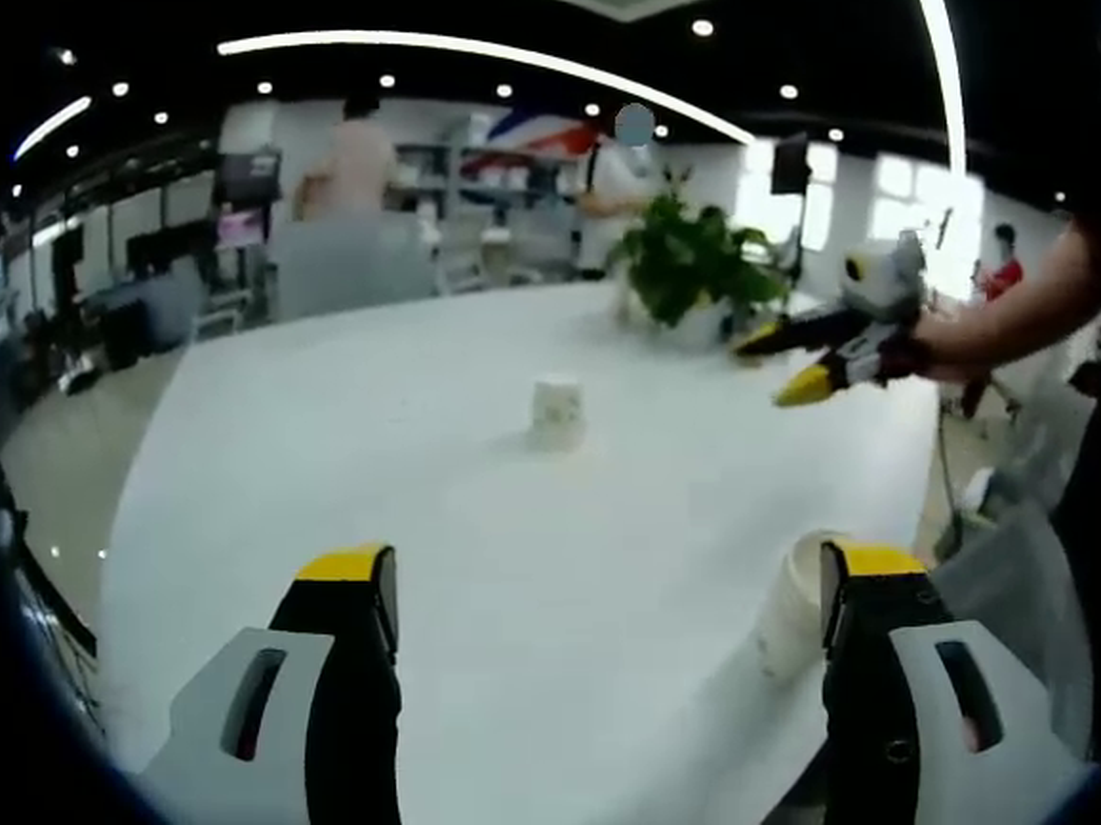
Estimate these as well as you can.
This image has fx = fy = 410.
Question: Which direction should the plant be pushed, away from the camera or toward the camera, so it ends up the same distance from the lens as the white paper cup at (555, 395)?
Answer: toward the camera

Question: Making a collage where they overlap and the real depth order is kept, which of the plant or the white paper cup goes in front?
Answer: the white paper cup

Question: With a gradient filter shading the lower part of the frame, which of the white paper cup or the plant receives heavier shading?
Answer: the white paper cup

